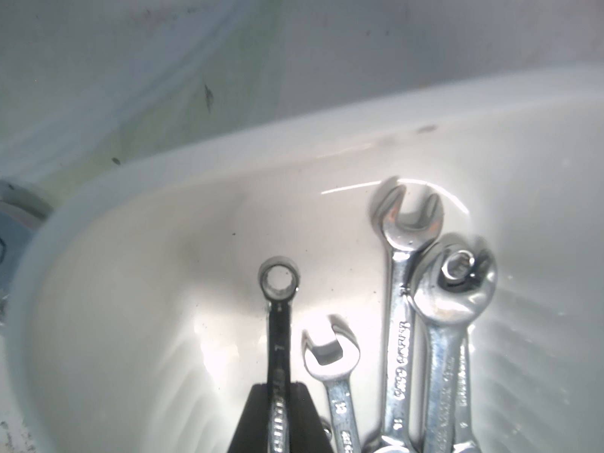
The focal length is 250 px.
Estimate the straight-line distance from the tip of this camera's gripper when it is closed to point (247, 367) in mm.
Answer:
40

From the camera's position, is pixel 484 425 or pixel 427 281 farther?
pixel 484 425

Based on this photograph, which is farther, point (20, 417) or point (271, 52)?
point (20, 417)

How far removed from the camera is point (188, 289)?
0.11 m

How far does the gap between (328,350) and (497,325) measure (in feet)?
0.26

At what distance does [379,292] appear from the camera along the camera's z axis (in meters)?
0.12

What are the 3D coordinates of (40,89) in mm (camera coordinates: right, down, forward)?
(-105, -52, 95)

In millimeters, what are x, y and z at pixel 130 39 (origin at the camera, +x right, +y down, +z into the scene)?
(-65, -67, 94)

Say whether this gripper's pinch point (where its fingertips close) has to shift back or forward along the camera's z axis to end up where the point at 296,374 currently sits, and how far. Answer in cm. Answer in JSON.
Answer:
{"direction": "forward", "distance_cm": 3.5}

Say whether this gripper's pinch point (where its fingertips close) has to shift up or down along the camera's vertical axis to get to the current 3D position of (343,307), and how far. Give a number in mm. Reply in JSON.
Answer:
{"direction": "up", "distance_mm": 19}

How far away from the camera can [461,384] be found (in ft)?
0.43

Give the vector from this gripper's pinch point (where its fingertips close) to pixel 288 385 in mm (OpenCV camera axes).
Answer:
(3, 2, 2)

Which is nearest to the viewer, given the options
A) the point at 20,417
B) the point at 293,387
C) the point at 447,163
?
the point at 293,387

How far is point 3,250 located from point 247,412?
0.396ft

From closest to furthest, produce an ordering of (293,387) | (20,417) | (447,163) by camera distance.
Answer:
(293,387) → (447,163) → (20,417)

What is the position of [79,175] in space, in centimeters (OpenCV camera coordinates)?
(-9.7, -2.1, 10.3)

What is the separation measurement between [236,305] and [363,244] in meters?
0.06

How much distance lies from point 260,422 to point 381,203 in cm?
8.6

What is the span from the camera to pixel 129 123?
0.10 meters

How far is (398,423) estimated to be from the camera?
0.442 feet

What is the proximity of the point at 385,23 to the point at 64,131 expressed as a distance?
0.434 feet

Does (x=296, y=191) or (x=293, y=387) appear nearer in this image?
(x=293, y=387)

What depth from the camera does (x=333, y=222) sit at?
0.364 ft

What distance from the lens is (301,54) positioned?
0.326 ft

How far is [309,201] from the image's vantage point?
10.8cm

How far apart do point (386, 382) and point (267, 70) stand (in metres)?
0.15

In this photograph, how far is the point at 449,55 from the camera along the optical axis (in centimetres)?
10.2
